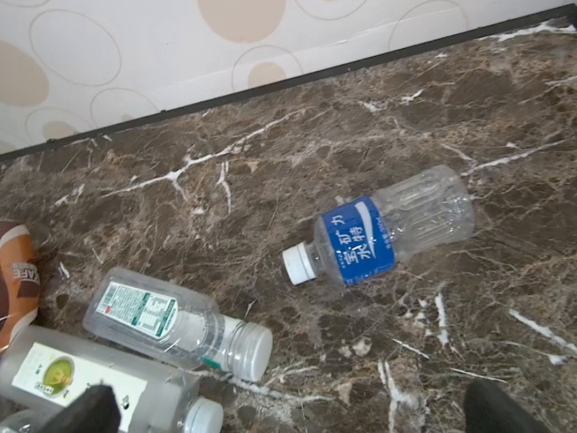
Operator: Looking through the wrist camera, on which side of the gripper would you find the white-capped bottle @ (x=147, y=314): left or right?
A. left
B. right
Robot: A.
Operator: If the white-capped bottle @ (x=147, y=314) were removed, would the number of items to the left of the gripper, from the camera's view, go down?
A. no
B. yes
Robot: B.
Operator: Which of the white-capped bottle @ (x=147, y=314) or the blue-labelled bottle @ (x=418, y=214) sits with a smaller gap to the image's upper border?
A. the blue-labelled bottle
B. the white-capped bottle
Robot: A.
